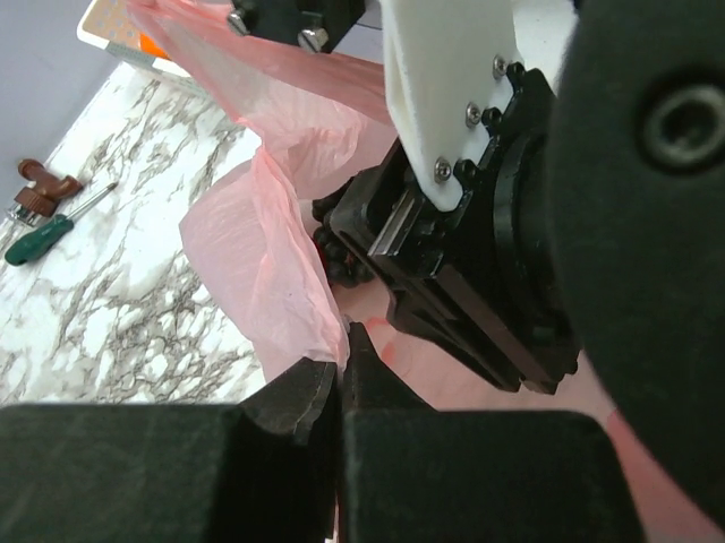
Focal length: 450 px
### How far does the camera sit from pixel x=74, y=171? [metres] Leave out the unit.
0.557

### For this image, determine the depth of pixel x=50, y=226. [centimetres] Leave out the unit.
51.9

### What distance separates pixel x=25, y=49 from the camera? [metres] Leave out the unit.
0.511

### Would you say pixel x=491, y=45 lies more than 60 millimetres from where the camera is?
Yes.

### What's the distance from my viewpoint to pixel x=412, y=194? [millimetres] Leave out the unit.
115

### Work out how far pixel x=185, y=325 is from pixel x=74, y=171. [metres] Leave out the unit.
0.291

